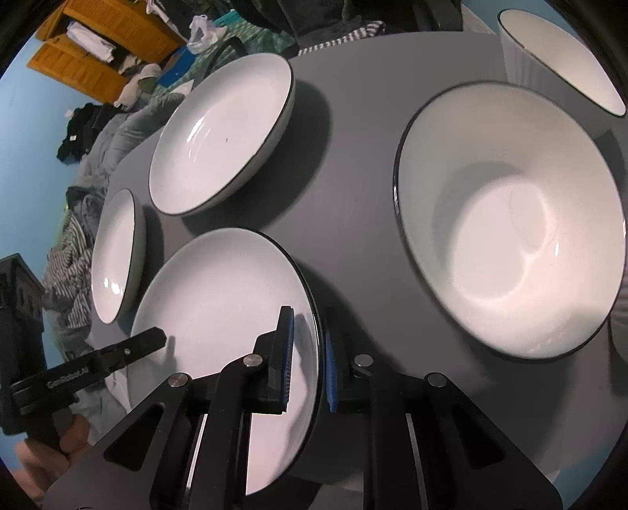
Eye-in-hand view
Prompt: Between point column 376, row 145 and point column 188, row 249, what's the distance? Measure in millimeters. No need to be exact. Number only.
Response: 144

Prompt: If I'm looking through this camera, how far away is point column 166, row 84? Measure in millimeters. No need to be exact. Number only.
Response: 1125

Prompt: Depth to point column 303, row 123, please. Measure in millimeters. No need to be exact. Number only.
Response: 166

